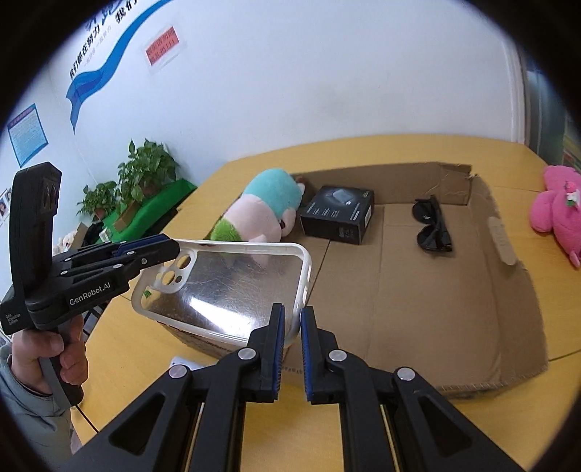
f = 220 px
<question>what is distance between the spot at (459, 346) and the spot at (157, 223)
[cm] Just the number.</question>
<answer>130.5</answer>
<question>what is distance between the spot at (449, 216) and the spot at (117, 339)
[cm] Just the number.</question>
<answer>71.6</answer>
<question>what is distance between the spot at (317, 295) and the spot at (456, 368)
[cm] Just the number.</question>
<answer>20.5</answer>
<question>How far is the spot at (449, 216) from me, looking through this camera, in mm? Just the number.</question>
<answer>316</answer>
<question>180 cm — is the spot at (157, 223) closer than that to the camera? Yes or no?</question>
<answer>Yes</answer>
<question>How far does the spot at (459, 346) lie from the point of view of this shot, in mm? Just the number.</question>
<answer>180</answer>
